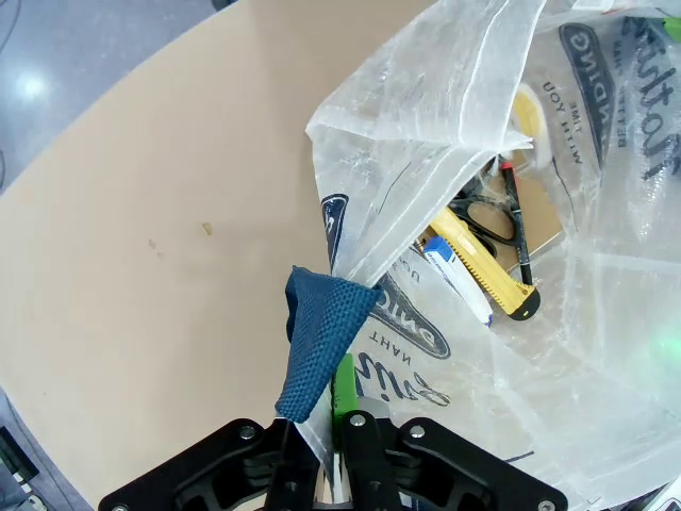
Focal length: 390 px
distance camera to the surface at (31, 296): 13.3 inches.
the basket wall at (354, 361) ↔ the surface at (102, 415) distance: No basket wall visible.
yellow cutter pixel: (484, 275)
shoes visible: No.
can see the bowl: No.
